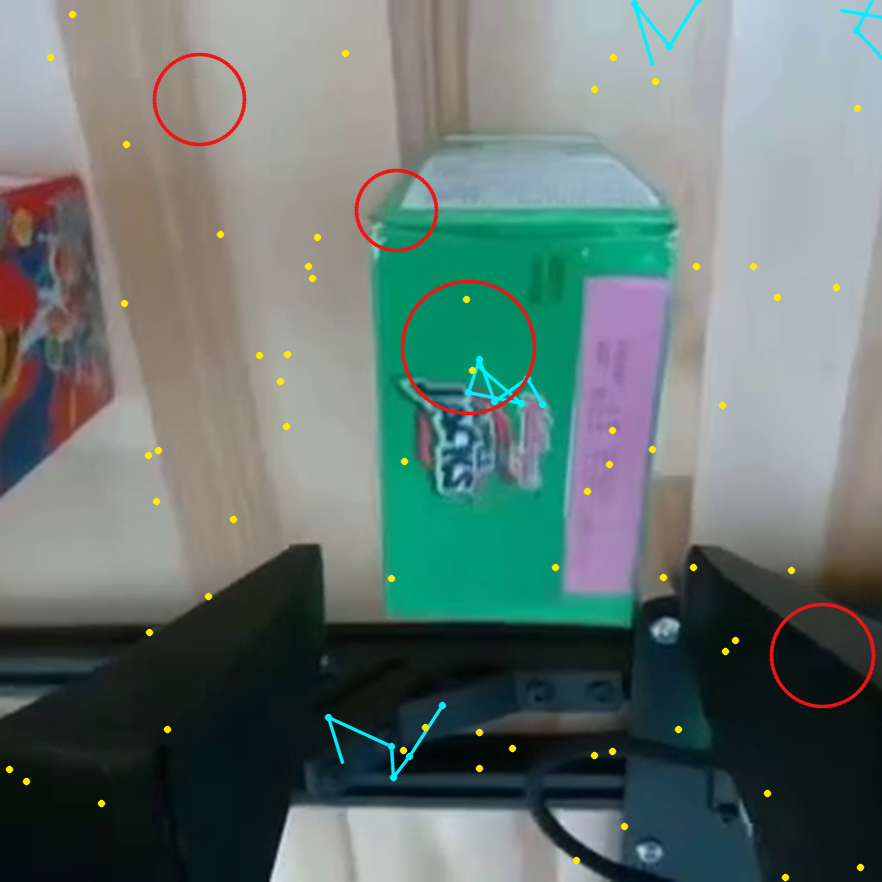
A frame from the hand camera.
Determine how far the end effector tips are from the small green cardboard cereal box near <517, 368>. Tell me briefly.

My estimate: 3.1 cm.

